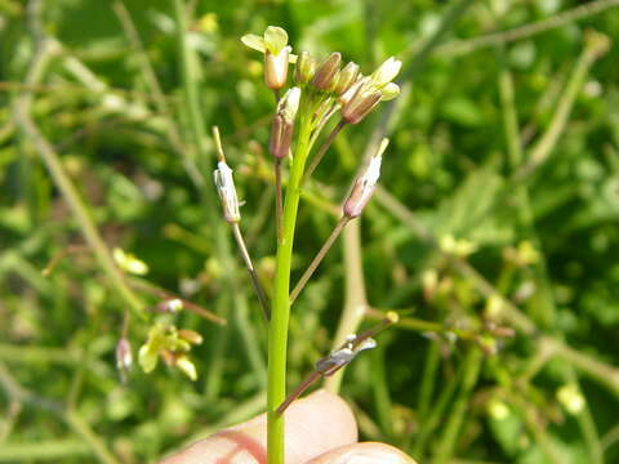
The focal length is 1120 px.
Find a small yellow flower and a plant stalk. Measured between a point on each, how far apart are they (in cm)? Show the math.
Small yellow flower: at (129, 262), depth ~ 18.1 cm
Plant stalk: at (319, 258), depth ~ 12.2 cm
Gap across the image ~ 3.0 cm
Depth gap = 18.1 - 12.2 = 5.9 cm
Distance = sqrt(gap across the image**2 + depth gap**2) = sqrt(3.0**2 + 5.9**2) = 6.6 cm
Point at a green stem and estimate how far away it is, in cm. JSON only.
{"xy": [75, 204], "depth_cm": 19.4}
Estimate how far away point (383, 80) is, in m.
0.126
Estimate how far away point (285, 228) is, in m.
0.123
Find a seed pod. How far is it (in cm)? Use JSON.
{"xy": [365, 184], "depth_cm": 12.3}
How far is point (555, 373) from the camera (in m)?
0.254
